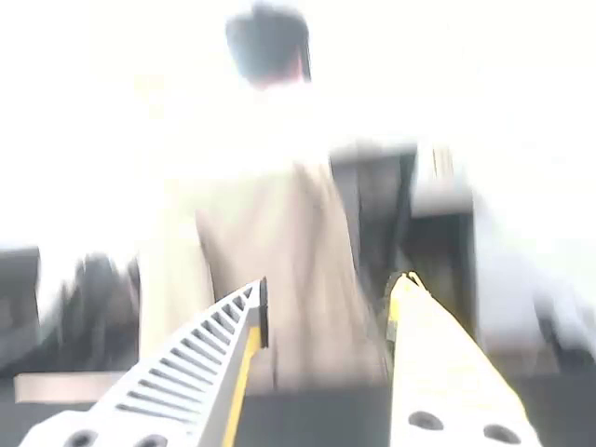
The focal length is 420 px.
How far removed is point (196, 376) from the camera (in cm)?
8.6

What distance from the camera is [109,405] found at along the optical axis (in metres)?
0.08

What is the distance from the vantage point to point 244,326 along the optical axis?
4.09 inches

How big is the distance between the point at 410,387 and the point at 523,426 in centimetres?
1.9

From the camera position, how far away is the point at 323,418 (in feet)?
1.34

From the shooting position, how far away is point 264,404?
439 mm

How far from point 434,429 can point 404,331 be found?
0.087 feet

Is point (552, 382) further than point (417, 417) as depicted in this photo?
Yes

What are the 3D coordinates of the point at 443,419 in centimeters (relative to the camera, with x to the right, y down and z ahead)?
(2.7, 3.4, 7.3)

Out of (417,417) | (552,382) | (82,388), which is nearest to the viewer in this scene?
(417,417)

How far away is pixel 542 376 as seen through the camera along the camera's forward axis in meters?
0.43

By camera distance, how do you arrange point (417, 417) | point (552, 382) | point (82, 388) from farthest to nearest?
point (82, 388) > point (552, 382) > point (417, 417)

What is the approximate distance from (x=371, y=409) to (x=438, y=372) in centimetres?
36.6

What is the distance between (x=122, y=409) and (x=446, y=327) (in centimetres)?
7.1

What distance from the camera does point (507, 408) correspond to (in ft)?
0.25

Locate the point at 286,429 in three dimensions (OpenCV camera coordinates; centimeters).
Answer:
(-0.2, 19.9, 40.1)

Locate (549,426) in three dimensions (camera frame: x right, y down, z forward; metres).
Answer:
(0.223, 0.178, 0.360)

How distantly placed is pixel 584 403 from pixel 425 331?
15.50 inches

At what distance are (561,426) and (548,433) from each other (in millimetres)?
16

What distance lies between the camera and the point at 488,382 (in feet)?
0.27

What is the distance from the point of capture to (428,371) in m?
0.09

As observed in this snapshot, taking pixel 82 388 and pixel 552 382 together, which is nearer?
pixel 552 382
